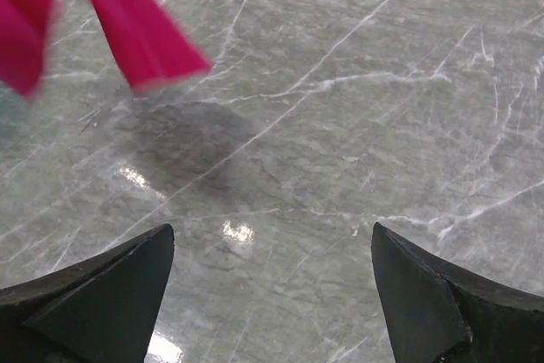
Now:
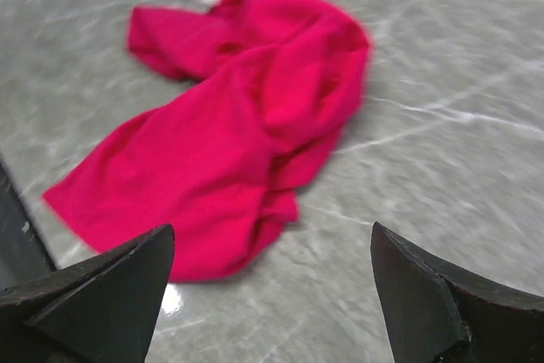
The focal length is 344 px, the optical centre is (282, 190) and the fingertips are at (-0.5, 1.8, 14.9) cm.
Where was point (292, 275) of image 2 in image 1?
[226, 282]
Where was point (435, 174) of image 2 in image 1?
[317, 143]
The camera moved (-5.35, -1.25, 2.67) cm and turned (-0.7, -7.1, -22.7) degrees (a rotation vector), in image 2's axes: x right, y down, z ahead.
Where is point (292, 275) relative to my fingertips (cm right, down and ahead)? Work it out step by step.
Match in image 1: (226, 282)
Lens distortion: small
With the camera's turn undone = (226, 282) rotated by (0.7, 7.1, 22.7) degrees = (239, 256)
Shift in x = 239 - 292 = -53 px
Pixels from centre = 239 - 282 = -43 px
Depth = (focal length × move right - pixels from centre × move ahead) / shift = (344 × (-5.35) - (-43) × 2.67) / (-53) = (-1840.4 - (-114.81)) / (-53) = -1725.59 / (-53) = 32.6 cm
Right of the camera = (x - centre x) × depth / focal length = (292 - 282) × 32.6 / 344 = 0.9 cm
Down from the camera = (y - centre y) × depth / focal length = (275 - 190) × 32.6 / 344 = 8.1 cm
From the fingertips = (right, down, depth) - fingertips = (0.9, 8.1, 32.6) - (-0.5, 1.8, 14.9) = (1.4, 6.3, 17.7) cm
Would closing now pinch that exact spot? no
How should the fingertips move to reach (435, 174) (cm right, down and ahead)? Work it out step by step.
Match in image 1: (317, 143)
Lens distortion: small
With the camera's turn undone = (317, 143) rotated by (0.7, 7.1, 22.7) degrees = (377, 164)
Shift in x = 377 - 435 = -58 px
Pixels from centre = 377 - 282 = 95 px
Depth = (focal length × move right - pixels from centre × move ahead) / shift = (344 × (-5.35) - 95 × 2.67) / (-58) = (-1840.4 - 253.65) / (-58) = -2094.05 / (-58) = 36.1 cm
Right of the camera = (x - centre x) × depth / focal length = (435 - 282) × 36.1 / 344 = 16.1 cm
Down from the camera = (y - centre y) × depth / focal length = (174 - 190) × 36.1 / 344 = -1.7 cm
From the fingertips = (right, down, depth) - fingertips = (16.1, -1.7, 36.1) - (-0.5, 1.8, 14.9) = (16.6, -3.5, 21.2) cm
Would closing now pinch that exact spot? no
